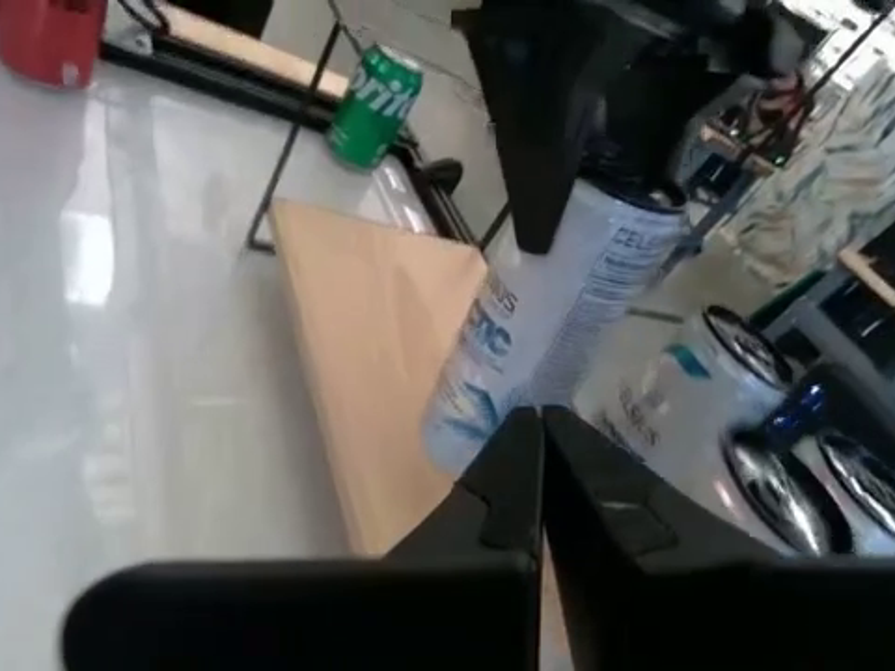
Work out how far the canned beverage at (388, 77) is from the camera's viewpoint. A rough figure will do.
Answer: ~59 centimetres
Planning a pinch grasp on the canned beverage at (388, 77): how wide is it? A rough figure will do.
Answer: ~6 centimetres
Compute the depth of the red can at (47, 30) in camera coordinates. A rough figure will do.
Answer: ~44 centimetres
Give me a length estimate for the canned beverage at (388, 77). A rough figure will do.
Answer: ~12 centimetres
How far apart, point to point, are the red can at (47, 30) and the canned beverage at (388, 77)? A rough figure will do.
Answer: ~27 centimetres
